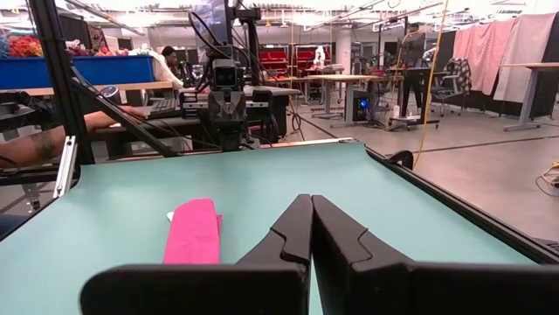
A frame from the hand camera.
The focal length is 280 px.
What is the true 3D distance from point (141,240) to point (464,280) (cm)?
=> 43.7cm
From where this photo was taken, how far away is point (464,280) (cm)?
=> 3.4cm
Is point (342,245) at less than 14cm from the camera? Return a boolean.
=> true
